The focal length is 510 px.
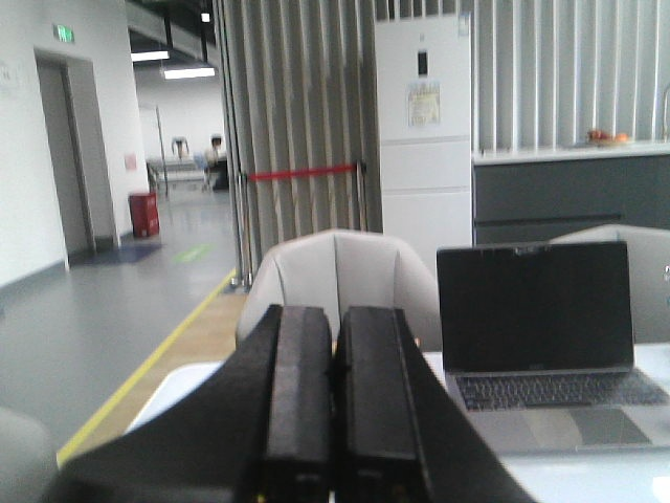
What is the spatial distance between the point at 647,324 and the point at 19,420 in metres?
1.15

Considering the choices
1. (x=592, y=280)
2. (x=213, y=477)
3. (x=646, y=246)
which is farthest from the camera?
(x=646, y=246)

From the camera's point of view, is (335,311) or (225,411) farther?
(335,311)

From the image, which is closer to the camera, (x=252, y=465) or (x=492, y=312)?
(x=252, y=465)

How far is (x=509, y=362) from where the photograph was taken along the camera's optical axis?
83.1 centimetres

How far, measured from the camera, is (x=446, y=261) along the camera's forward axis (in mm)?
832

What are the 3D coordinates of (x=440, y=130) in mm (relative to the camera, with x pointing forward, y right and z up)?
(3247, 658, 617)

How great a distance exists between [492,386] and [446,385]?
0.07 metres

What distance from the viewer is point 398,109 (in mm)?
3257

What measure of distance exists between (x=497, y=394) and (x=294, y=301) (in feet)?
1.79

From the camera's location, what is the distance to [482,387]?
2.583ft

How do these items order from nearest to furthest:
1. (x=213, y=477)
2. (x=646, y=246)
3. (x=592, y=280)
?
1. (x=213, y=477)
2. (x=592, y=280)
3. (x=646, y=246)

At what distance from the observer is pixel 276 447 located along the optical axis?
0.07 metres

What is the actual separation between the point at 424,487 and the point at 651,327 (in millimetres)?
1186

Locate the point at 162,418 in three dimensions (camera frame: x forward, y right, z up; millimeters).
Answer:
(76, -25, -28)

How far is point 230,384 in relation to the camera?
8.6 cm

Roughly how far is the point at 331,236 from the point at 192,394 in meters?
1.18

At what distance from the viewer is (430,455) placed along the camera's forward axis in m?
0.07

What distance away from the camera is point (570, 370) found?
0.82m

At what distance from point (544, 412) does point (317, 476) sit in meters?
0.73

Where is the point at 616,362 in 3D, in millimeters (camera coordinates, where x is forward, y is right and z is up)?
(823, 445, -212)

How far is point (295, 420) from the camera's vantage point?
0.08 metres

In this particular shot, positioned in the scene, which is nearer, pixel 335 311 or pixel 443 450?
pixel 443 450
